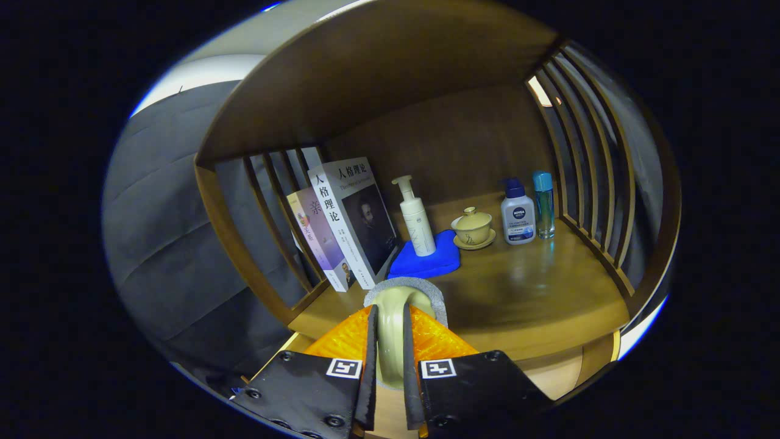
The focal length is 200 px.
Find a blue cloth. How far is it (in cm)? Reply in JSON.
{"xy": [437, 264], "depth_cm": 34.1}
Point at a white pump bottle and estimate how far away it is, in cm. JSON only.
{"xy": [412, 209], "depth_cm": 36.8}
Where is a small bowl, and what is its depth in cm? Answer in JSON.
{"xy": [472, 233], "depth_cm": 34.9}
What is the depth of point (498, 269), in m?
0.289
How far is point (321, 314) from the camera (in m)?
0.320
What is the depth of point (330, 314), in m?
0.313
